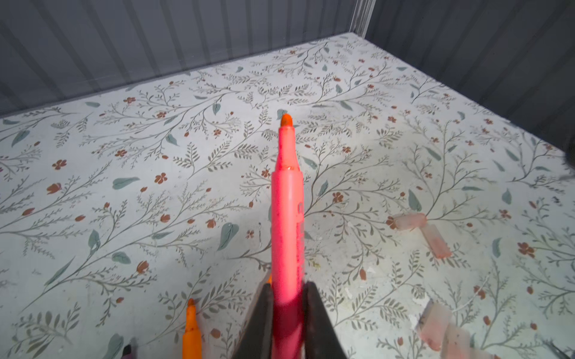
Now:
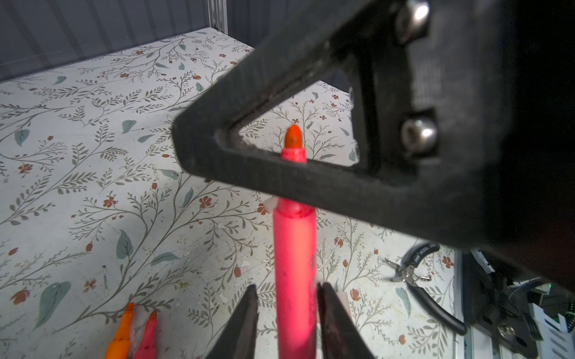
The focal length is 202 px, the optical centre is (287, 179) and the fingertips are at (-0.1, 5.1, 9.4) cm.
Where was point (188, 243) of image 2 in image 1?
[321, 229]
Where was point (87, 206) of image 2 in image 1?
[251, 172]
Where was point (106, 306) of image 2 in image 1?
[260, 255]
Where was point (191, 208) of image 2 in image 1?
[326, 199]
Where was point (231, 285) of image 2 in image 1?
[356, 284]
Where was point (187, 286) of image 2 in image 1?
[318, 267]
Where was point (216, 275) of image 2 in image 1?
[343, 269]
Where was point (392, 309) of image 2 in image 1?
out of view
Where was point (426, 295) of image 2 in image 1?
out of view
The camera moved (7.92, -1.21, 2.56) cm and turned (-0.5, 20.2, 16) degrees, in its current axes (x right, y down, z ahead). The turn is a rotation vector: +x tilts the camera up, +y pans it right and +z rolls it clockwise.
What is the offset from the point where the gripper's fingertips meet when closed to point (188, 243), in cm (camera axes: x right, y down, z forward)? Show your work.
In image 1: (321, 229)
Lens distortion: small
Without the rotation = (321, 229) rotated by (0.5, -20.2, -16) degrees = (262, 225)
Shift in x = 262 − 188 = 74 px
Pixels from centre = 262 − 287 = -25 px
Depth = (focal length × move right − pixels from centre × move ahead) ÷ shift = (202 × 7.92 − (-25) × 2.56) ÷ 74 = (1599.84 − (-64)) ÷ 74 = 1663.84 ÷ 74 = 22.5 cm
Right of the camera ≈ -11.1 cm
Down from the camera ≈ 6.6 cm
Offset = (right, down, depth) − fingertips = (-11.1, 6.6, 22.5) − (-0.1, 5.1, 9.4) = (-11.0, 1.5, 13.1) cm
Would the fingertips close on that exact spot? no
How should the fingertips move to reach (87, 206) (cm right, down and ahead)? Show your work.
In image 1: (251, 172)
Lens distortion: small
Without the rotation = (251, 172) rotated by (0.5, -20.2, -16) degrees = (169, 192)
Shift in x = 169 − 87 = 82 px
Pixels from centre = 169 − 287 = -118 px
Depth = (focal length × move right − pixels from centre × move ahead) ÷ shift = (202 × 7.92 − (-118) × 2.56) ÷ 82 = (1599.84 − (-302.08)) ÷ 82 = 1901.92 ÷ 82 = 23.2 cm
Right of the camera = (x − centre x) × depth ÷ focal length = (87 − 287) × 23.2 ÷ 202 = -23.0 cm
Down from the camera = (y − centre y) × depth ÷ focal length = (206 − 179) × 23.2 ÷ 202 = 3.1 cm
Offset = (right, down, depth) − fingertips = (-23.0, 3.1, 23.2) − (-0.1, 5.1, 9.4) = (-22.9, -2.0, 13.8) cm
Would the fingertips close on that exact spot? no
